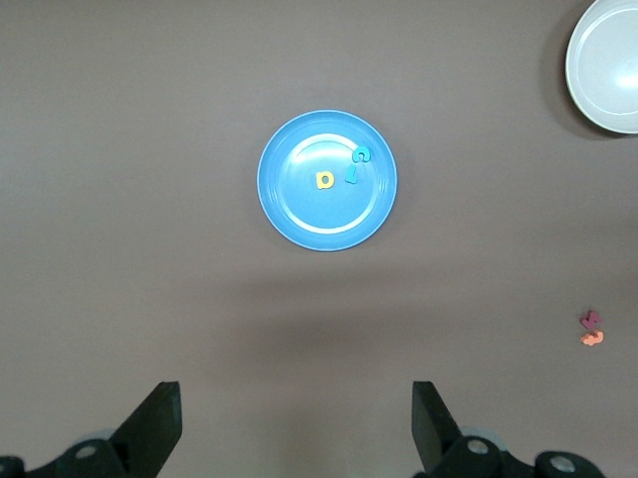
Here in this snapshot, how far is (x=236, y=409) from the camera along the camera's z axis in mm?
633

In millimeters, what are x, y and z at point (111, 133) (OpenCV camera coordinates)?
(-306, -155, 578)

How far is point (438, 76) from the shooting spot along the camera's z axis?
1.820 feet

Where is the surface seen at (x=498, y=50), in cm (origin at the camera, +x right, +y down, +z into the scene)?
(25.4, -26.6, 54.8)

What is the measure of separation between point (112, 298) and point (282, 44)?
0.461 meters

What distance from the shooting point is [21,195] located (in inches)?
23.37

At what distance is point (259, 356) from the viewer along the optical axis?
0.619m

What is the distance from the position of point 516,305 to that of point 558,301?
0.066 metres

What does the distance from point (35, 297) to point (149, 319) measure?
0.182 meters

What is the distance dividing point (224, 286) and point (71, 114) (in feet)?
1.110

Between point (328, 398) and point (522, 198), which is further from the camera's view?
point (328, 398)

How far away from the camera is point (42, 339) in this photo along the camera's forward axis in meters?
0.624

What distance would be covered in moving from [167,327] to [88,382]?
16.5 cm

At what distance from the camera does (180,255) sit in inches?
23.63

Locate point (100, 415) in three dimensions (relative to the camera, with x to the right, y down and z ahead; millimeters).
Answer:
(-359, 291, 640)

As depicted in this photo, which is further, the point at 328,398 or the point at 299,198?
the point at 328,398

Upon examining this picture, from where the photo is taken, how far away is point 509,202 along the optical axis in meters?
0.576

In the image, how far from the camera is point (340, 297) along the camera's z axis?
1.977 ft

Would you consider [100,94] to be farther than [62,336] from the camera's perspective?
No

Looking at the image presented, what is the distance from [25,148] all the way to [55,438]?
1.544 ft

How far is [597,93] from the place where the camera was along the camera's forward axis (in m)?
0.549
